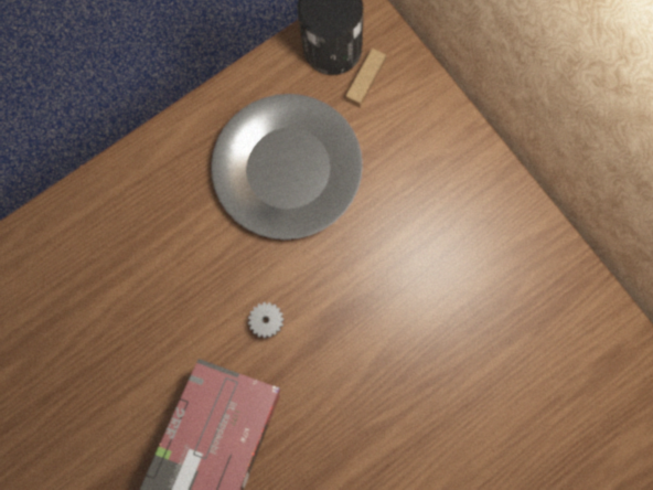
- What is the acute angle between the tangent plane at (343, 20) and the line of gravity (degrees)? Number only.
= 90
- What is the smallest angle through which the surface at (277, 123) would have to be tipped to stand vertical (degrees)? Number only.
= 67
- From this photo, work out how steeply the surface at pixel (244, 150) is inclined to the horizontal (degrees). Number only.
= 23
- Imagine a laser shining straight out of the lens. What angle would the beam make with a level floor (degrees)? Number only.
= 80
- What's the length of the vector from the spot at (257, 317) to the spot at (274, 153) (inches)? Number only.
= 7.8
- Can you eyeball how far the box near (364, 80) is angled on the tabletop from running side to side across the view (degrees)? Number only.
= 62
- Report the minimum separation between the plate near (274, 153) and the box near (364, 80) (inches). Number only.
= 0.8
